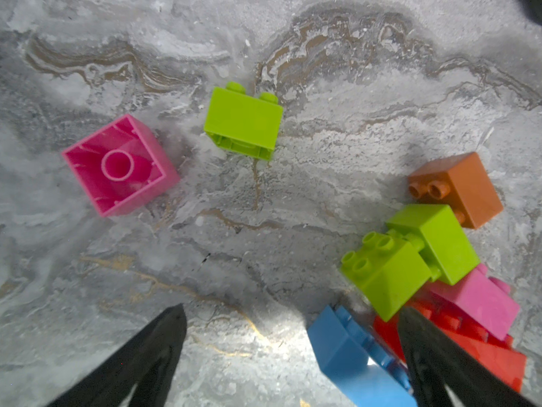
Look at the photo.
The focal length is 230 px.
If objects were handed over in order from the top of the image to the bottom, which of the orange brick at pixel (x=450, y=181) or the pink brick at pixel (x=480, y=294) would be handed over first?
The orange brick.
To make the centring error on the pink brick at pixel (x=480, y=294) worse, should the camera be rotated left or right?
Left.
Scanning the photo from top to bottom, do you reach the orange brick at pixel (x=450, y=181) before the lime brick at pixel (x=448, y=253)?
Yes.
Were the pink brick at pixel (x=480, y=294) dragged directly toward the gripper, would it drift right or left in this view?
Left.
